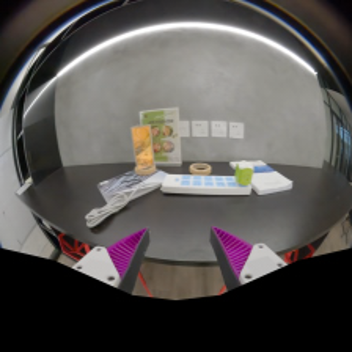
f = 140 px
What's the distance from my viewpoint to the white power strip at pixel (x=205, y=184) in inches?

18.8in

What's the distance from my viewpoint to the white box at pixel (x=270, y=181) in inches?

19.2in

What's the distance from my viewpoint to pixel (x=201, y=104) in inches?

25.5in

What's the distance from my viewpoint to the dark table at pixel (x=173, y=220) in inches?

14.6in

